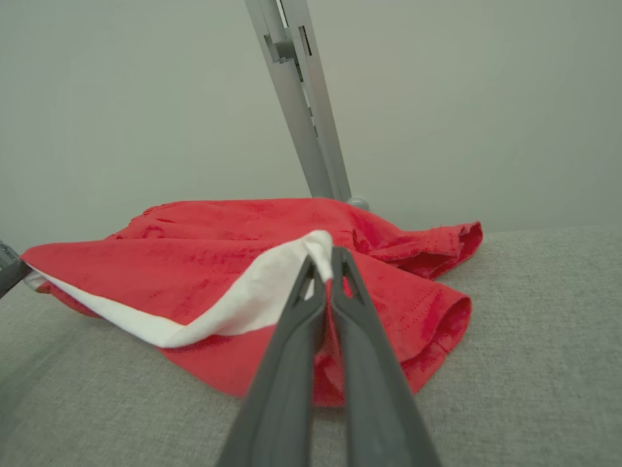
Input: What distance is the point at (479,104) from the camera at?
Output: About 0.405 metres.
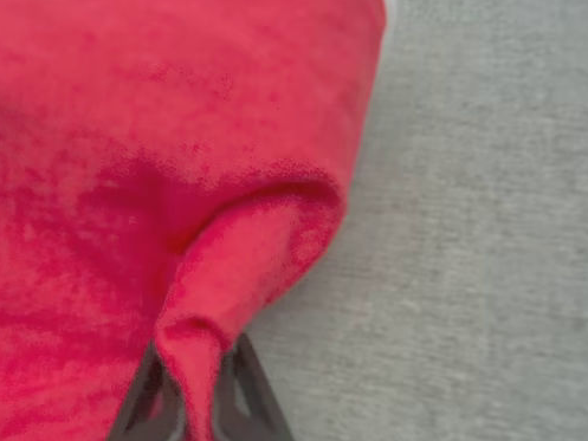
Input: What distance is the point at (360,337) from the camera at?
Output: About 0.106 metres.
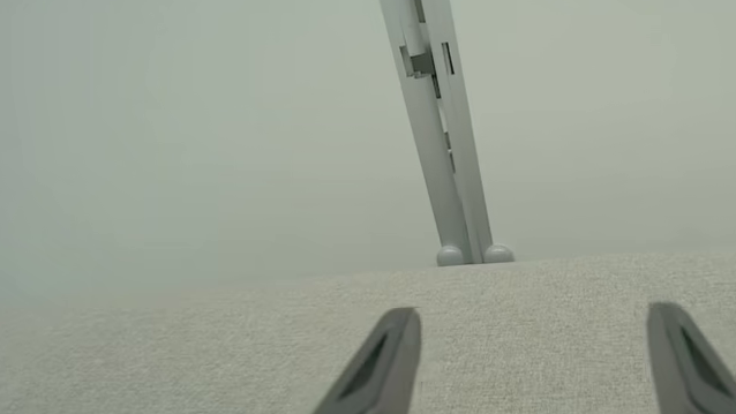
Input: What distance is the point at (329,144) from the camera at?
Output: About 0.791 metres.
